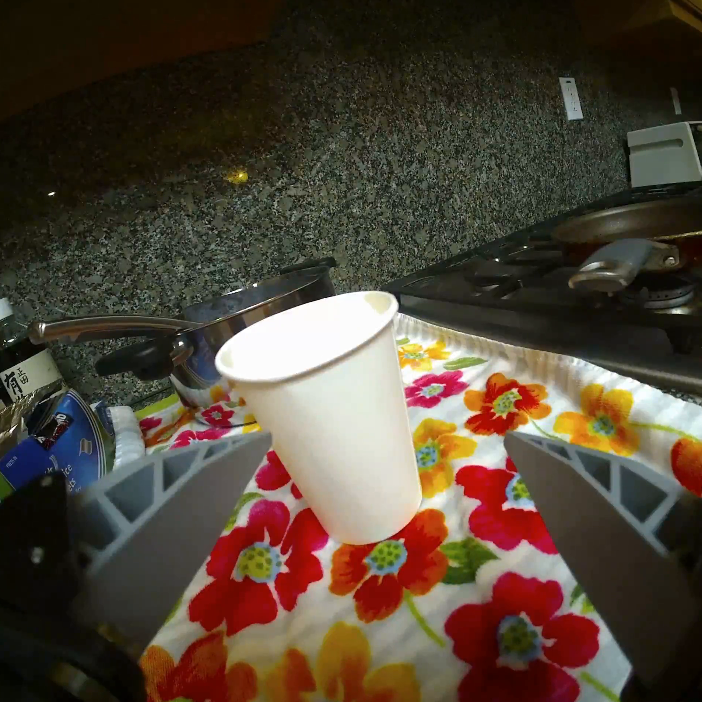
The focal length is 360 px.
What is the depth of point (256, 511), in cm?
20.9
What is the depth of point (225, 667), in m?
0.120
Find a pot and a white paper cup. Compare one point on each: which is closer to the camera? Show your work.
Pot: at (182, 347), depth ≈ 28.2 cm
White paper cup: at (316, 370), depth ≈ 12.2 cm
Compare the depths: 12.2 < 28.2
Closer to the camera: white paper cup
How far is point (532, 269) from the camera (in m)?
0.453
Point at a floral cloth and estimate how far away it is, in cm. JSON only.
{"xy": [466, 608], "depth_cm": 12.5}
